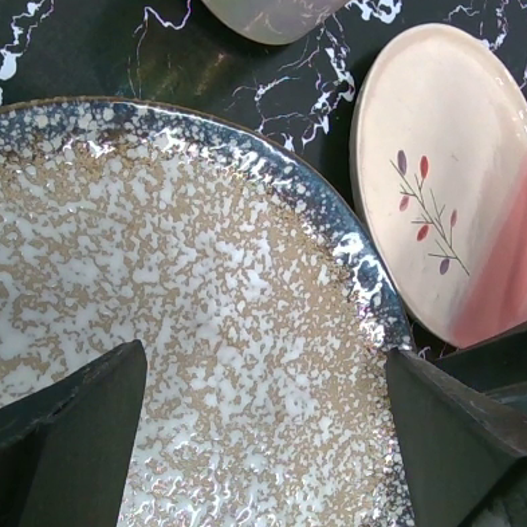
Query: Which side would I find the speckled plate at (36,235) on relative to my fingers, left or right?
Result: Left.
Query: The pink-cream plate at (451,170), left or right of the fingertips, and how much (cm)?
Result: Right by 11.2 cm.
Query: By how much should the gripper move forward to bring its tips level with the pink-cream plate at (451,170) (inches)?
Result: 7.5 in.
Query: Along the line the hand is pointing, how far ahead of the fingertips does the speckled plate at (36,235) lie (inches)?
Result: 2.0 in.
